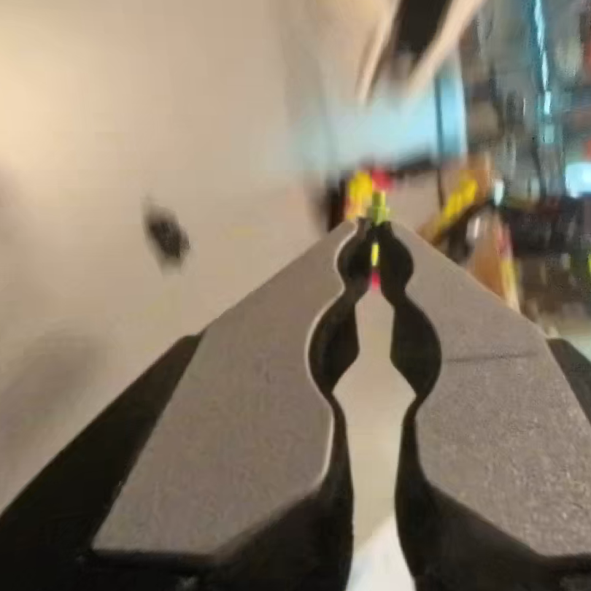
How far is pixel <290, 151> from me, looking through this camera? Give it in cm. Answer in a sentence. The camera is separated from pixel <290, 151> by 24.7 centimetres.
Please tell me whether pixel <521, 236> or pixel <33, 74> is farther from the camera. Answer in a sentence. Of the two, pixel <521, 236> and pixel <33, 74>, the farther is pixel <521, 236>.
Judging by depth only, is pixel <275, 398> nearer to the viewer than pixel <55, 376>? Yes
